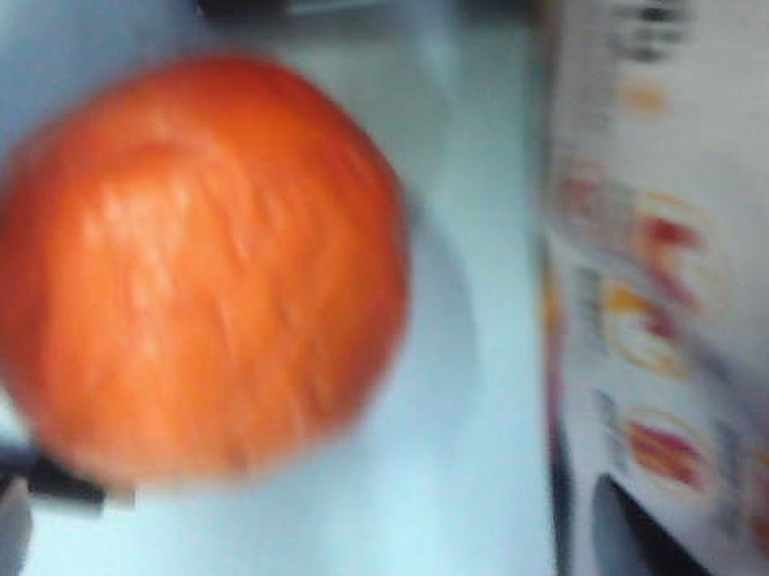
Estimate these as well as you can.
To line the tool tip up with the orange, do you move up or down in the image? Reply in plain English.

Go up to aim at the orange.

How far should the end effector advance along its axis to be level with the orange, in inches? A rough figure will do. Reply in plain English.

About 1 in.

